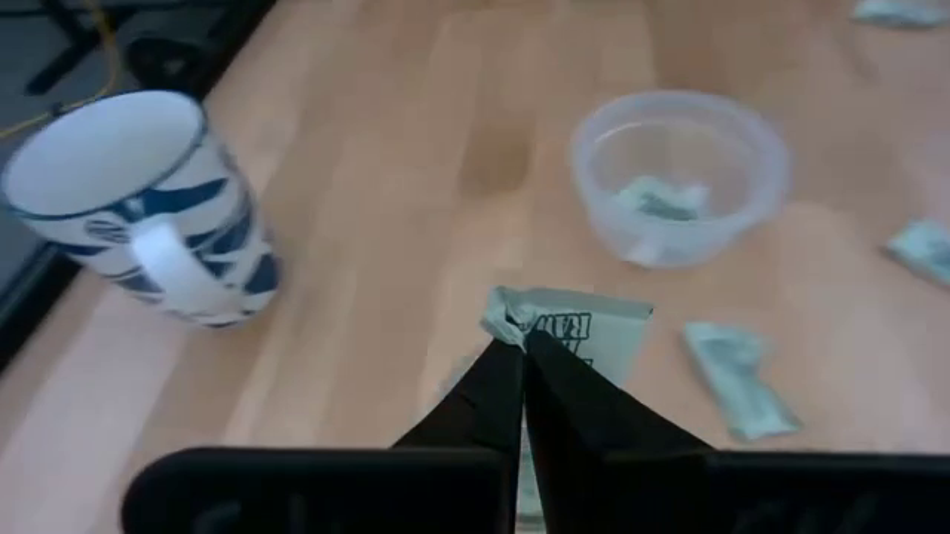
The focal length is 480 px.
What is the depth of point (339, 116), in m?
0.379
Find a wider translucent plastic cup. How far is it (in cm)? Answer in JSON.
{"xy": [680, 140], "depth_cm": 28.5}
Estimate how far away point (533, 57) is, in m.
0.405
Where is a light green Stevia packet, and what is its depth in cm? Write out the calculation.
Pixel: (728, 349)
Edges: (717, 326), (771, 434)
Size in pixels = √((771 − 717)² + (434 − 326)²) = 121 px
Actual size ≈ 5.4 cm
Depth = focal length × actual size / size in pixels = 480 × 5.4 / 121 = 21.4 cm
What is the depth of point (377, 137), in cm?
36.0
